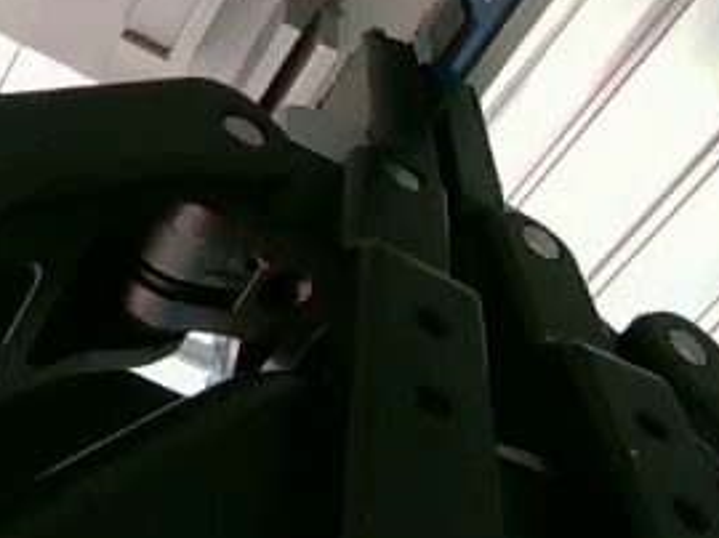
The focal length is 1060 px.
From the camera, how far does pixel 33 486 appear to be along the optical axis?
0.07 m

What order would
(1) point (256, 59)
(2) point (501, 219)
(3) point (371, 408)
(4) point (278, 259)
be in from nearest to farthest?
(3) point (371, 408) < (4) point (278, 259) < (2) point (501, 219) < (1) point (256, 59)

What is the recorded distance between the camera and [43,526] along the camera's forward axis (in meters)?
0.07

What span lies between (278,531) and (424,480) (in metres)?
0.01

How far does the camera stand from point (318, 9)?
256 millimetres

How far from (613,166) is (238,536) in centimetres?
23.8

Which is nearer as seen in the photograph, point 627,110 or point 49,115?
point 49,115

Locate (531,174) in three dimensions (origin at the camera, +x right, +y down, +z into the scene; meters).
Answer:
(0.048, -0.027, 0.296)

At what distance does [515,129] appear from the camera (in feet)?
0.94

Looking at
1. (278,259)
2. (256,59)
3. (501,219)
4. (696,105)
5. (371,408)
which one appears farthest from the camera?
(696,105)

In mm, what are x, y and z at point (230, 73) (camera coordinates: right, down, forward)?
(-33, -50, 266)

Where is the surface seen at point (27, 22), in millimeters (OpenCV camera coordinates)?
(-84, -62, 260)

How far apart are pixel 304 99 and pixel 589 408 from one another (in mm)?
168

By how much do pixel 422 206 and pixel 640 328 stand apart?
3.1 cm

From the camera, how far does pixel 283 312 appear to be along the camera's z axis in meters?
0.11

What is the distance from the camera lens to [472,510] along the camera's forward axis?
0.08m

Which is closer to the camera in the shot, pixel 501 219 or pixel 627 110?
pixel 501 219

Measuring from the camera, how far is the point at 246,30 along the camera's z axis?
0.852 ft

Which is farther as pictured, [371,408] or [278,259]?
[278,259]

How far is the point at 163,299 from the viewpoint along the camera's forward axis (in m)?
0.11

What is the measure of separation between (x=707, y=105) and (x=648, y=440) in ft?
0.68

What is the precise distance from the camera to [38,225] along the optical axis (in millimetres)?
94

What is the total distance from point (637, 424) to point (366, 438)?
30 mm
